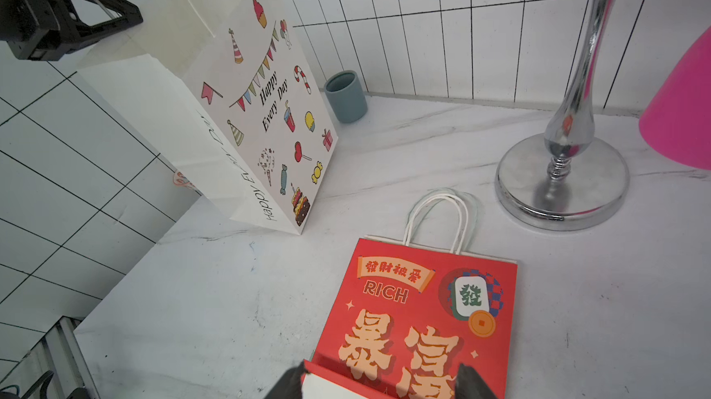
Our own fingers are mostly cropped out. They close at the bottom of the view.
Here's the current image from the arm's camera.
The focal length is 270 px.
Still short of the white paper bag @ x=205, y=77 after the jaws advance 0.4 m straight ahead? No
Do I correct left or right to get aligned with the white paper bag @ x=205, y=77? Left
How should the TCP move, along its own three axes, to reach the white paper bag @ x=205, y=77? Left by 0.175 m; up by 0.090 m; forward by 0.243 m
